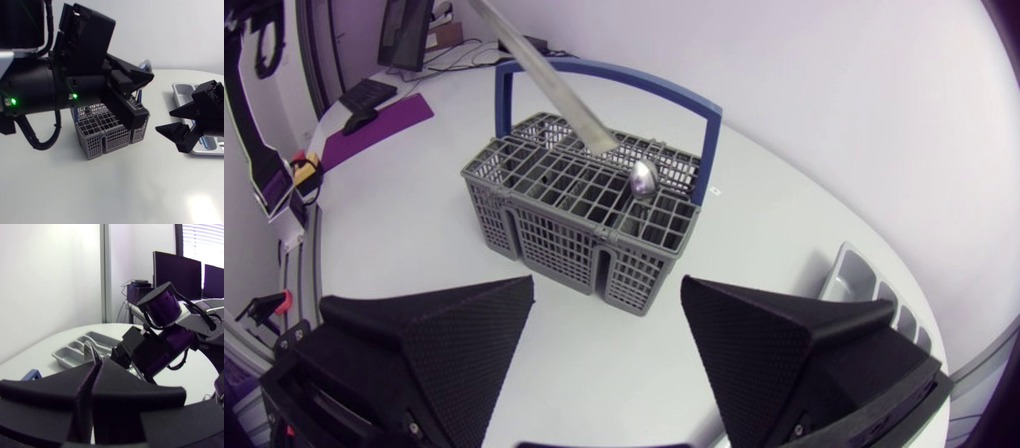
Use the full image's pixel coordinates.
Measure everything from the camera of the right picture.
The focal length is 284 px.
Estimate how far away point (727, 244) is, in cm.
37.3
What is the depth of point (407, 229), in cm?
33.2
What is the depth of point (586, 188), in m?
0.241
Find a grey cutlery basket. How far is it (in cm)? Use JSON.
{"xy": [560, 213], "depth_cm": 21.8}
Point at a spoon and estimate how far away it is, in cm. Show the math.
Location: (645, 178)
Endpoints: (644, 159), (644, 198)
Span in the image = 198 - 159 = 39 px
Real span: about 3.2 cm
Distance = focal length * real span / span in the image = 284 * 3.2 / 39 = 23.3 cm
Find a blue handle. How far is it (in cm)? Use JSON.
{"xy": [625, 77], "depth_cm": 19.5}
